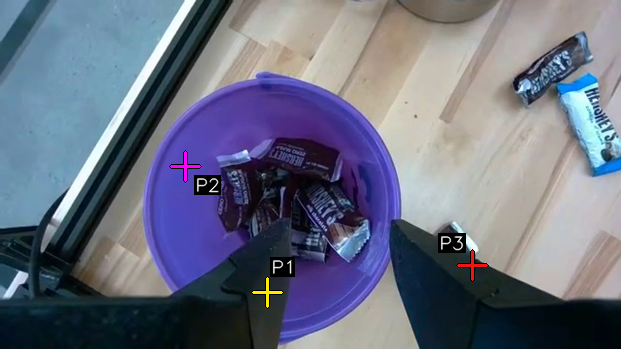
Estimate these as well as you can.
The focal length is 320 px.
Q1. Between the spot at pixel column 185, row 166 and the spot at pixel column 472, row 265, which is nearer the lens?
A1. Depth-wise, of the spot at pixel column 472, row 265 and the spot at pixel column 185, row 166, the nearer is the spot at pixel column 472, row 265.

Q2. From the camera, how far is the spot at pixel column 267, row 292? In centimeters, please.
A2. The depth of the spot at pixel column 267, row 292 is 7.2 centimeters.

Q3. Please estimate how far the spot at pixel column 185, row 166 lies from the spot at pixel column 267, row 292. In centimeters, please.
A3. As the crow flies, the spot at pixel column 185, row 166 to the spot at pixel column 267, row 292 is 15.3 centimeters.

